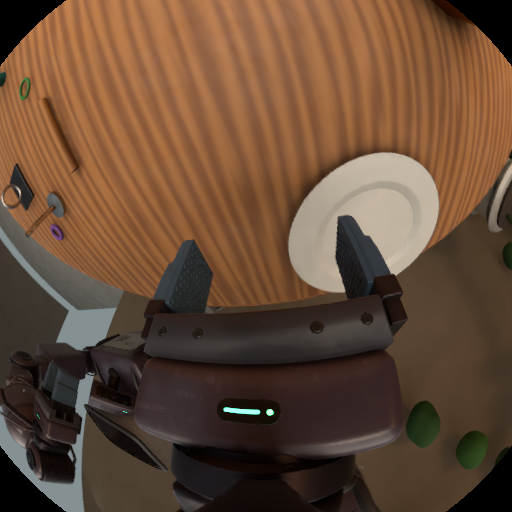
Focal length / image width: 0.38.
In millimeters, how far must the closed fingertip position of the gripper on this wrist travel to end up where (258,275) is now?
195

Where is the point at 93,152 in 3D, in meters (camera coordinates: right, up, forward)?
(-0.211, 0.134, 0.160)

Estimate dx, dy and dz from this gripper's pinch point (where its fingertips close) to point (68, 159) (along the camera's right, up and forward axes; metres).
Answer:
(-0.261, 0.125, 0.015)

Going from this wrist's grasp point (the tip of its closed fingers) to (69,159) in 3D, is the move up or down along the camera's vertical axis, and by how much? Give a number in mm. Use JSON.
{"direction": "up", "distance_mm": 125}

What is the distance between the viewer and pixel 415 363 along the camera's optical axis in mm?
686

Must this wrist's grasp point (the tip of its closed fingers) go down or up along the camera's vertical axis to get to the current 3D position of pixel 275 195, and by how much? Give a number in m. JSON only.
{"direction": "up", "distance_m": 0.066}

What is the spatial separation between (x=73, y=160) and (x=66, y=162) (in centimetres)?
1.1

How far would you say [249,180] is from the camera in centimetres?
20.6

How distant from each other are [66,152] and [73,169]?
2.9 centimetres

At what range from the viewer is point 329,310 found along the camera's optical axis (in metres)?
0.06

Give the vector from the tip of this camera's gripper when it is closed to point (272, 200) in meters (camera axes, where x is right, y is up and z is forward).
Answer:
(0.012, 0.061, 0.093)

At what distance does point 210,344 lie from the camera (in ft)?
0.20

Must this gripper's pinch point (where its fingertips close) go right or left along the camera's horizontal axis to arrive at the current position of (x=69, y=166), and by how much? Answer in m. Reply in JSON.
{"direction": "left", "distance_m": 0.261}

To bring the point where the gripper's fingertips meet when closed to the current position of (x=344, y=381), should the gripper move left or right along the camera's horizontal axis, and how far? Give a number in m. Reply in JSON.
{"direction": "right", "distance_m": 0.017}

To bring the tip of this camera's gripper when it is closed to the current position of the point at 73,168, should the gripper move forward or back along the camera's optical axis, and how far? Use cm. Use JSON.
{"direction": "forward", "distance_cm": 2.6}

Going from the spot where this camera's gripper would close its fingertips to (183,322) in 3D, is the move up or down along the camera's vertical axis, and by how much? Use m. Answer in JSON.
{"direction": "down", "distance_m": 0.032}

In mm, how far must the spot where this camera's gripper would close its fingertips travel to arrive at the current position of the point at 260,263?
171

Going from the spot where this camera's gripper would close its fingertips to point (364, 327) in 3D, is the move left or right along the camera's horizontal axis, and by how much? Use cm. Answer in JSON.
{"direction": "right", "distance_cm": 2.7}

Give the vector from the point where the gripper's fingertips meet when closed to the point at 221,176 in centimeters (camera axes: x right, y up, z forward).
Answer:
(-4.7, 8.4, 7.1)
